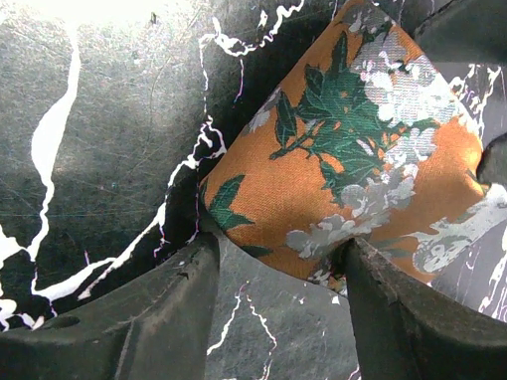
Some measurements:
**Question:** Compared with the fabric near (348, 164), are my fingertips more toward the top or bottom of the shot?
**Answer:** bottom

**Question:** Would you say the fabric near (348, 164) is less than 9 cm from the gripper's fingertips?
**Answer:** yes

